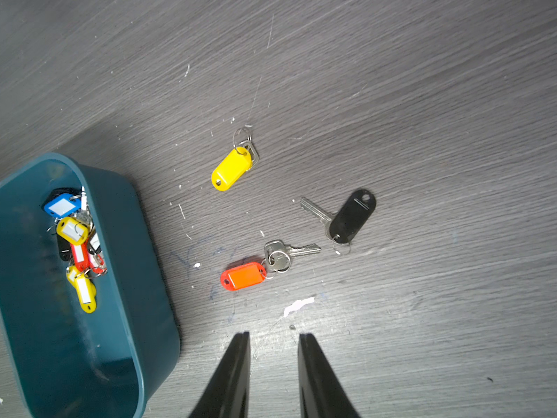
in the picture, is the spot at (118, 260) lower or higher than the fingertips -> The spot at (118, 260) is higher in the picture.
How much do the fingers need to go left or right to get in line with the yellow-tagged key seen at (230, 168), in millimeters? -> 51 millimeters to the left or so.
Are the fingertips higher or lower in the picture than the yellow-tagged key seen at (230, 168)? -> The fingertips are lower in the picture.
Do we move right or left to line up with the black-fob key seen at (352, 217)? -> From what I can see, right.
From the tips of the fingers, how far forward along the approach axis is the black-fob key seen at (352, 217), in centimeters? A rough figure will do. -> The black-fob key seen at (352, 217): 12 centimeters.
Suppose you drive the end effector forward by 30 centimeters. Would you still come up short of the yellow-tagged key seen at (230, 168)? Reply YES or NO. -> NO
